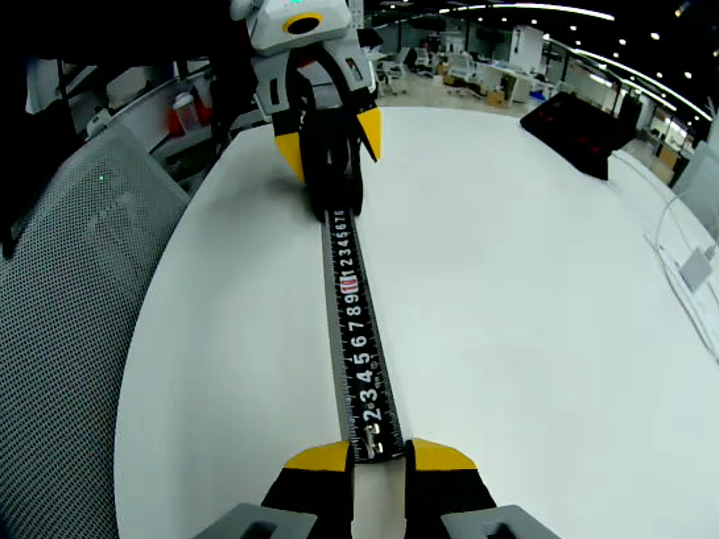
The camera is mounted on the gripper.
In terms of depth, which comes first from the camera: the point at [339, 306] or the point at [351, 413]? The point at [351, 413].
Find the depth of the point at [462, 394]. 13.3 centimetres.
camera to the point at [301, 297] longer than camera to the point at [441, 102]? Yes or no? No.
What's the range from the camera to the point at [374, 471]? 10.9 centimetres.
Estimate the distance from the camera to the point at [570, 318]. 15.9 centimetres.
